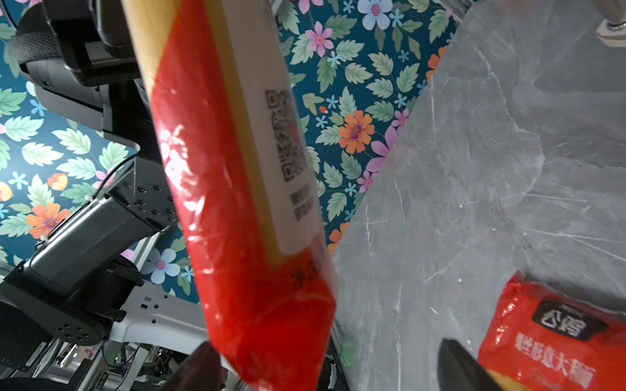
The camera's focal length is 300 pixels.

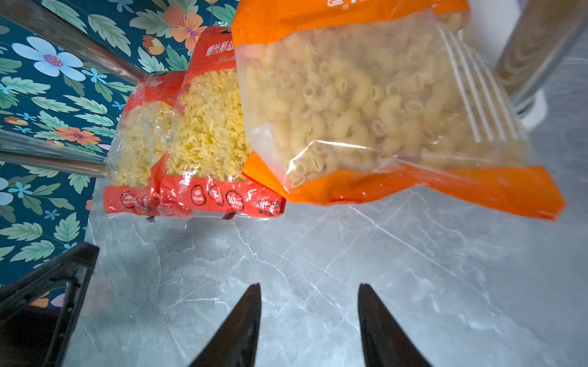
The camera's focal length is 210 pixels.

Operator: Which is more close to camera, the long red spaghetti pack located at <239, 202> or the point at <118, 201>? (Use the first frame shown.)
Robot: The long red spaghetti pack located at <239, 202>.
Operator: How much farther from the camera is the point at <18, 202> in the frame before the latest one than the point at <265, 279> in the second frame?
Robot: 0.370 m.
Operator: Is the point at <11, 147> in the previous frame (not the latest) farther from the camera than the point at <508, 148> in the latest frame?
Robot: Yes.
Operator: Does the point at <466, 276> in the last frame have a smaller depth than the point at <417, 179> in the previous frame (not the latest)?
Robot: Yes.
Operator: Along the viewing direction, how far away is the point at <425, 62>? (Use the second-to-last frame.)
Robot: 0.764 m.
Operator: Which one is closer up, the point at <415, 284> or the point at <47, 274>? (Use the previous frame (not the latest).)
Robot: The point at <47, 274>.
